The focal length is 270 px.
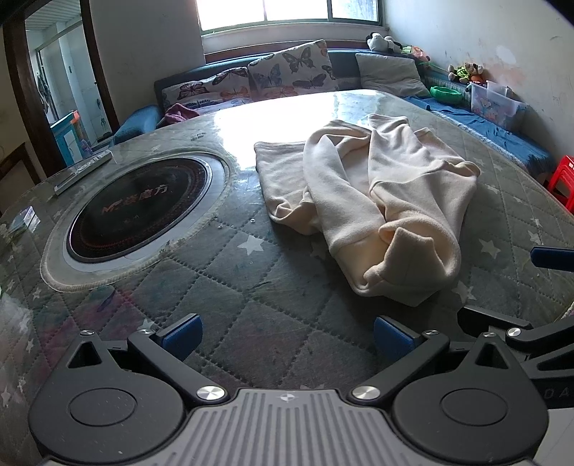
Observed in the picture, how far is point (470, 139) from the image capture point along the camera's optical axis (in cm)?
33.0

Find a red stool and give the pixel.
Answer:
[563,179]

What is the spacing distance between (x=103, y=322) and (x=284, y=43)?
257.7 cm

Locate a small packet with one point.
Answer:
(23,220)

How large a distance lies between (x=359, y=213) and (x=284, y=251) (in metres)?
0.06

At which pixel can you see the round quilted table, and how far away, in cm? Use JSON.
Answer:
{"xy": [251, 287], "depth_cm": 17.8}

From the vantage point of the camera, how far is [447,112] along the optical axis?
4.588ft

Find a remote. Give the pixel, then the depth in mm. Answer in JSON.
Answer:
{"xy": [84, 172], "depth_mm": 420}

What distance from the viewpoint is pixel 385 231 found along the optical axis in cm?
15.6

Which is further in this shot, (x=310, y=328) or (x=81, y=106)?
(x=81, y=106)

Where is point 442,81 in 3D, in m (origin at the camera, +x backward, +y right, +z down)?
(-1.660, 1.340, -1.483)

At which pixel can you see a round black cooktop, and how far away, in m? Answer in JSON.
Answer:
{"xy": [144, 212], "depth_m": 0.274}

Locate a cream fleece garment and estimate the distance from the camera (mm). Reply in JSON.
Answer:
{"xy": [380, 201], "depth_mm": 188}

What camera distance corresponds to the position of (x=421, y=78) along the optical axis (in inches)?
71.64

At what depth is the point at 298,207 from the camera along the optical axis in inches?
7.61

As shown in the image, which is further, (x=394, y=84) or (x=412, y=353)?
(x=394, y=84)

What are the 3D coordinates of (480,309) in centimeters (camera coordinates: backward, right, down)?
(-10.4, 9.5, 2.8)

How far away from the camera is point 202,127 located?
47.2 centimetres

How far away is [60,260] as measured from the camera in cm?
23.8

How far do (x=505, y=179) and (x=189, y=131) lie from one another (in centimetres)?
54.6

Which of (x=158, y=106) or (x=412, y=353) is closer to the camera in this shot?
(x=412, y=353)

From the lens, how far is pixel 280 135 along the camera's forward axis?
421 millimetres

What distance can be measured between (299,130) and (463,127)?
4.675 ft
